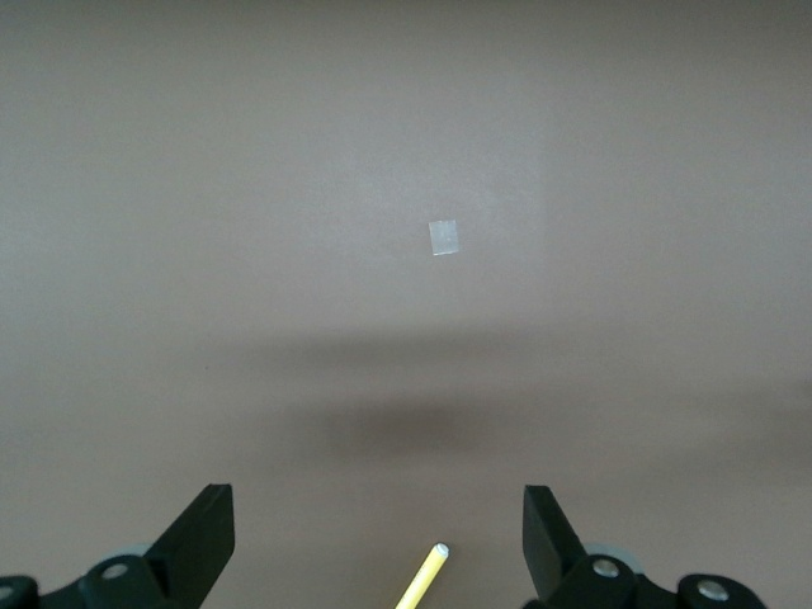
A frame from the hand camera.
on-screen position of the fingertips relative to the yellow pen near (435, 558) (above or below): Above
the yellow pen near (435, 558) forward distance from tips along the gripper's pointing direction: 29cm
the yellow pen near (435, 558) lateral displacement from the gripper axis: Right 3cm
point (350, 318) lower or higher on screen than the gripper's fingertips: Higher
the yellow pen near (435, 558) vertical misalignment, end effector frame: Down 20cm
